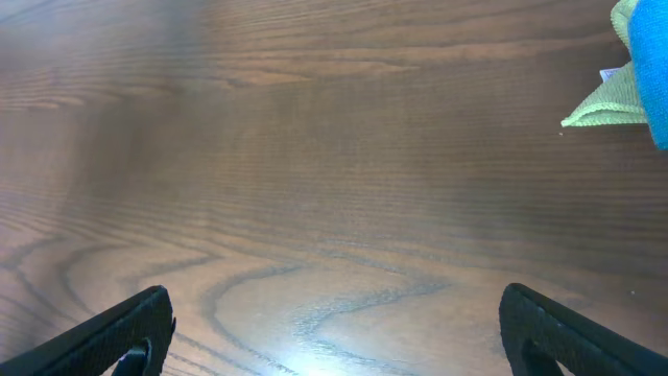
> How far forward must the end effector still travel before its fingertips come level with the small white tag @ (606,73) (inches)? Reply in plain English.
Ignoring sideways offset, the small white tag @ (606,73) is ahead of the fingertips along the gripper's pointing direction by 7.0 inches.
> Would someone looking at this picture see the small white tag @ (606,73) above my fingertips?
Yes.
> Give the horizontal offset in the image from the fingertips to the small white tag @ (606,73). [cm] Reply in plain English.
To be in line with the small white tag @ (606,73), the fingertips should slide 19.4 centimetres right.
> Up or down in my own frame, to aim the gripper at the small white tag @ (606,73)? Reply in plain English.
For pointing at the small white tag @ (606,73), the required vertical shift in the tool frame is up.
